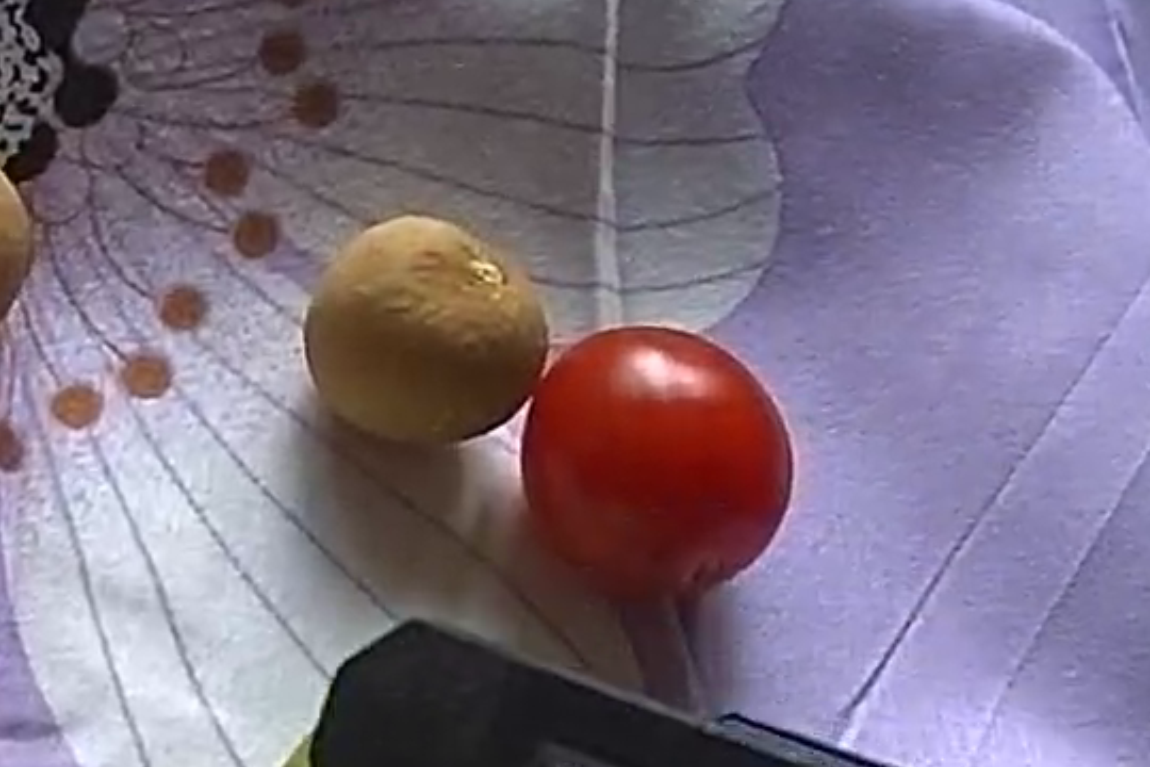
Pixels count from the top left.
Q1. Considering only the image's vertical axis, to reach the small yellow-brown round fruit at (429, 329), which way does the glossy red tomato-like fruit at (654, 454) need to move?
A1. up

Q2. Across the image, toward the small yellow-brown round fruit at (429, 329), which way does the glossy red tomato-like fruit at (654, 454) need to go? Left or right?
A2. left

Q3. Does the small yellow-brown round fruit at (429, 329) measure narrower than 4 centimetres?
A3. yes

